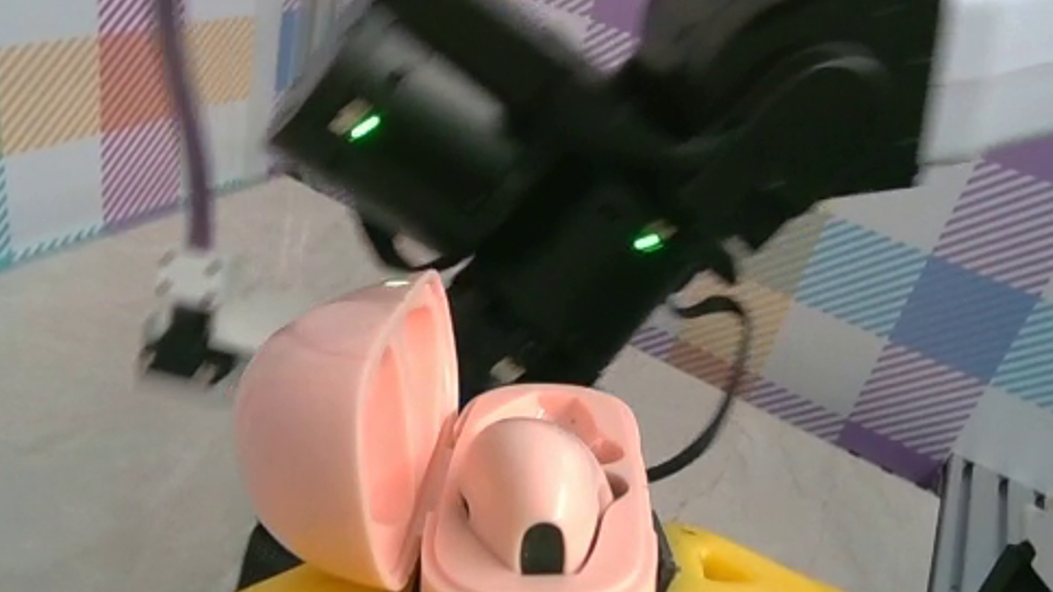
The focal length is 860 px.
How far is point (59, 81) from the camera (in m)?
0.685
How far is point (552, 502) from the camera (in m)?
0.068
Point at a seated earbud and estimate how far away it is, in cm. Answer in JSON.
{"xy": [537, 495], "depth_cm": 6.8}
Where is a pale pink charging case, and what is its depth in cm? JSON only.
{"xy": [354, 432], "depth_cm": 6.5}
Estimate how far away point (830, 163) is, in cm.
21.3
